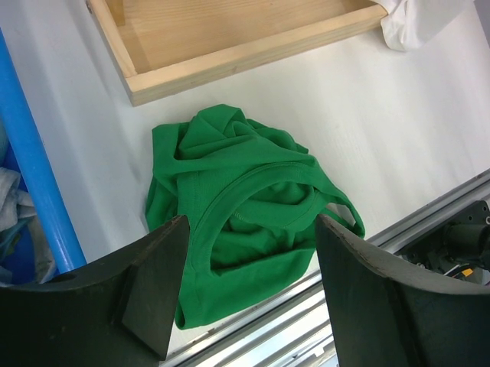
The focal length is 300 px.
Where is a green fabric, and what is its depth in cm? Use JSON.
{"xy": [250, 189], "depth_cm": 31.5}
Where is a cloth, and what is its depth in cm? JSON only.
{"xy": [412, 22], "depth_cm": 43.5}
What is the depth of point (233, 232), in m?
0.363
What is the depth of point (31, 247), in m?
0.300
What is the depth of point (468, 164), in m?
0.523
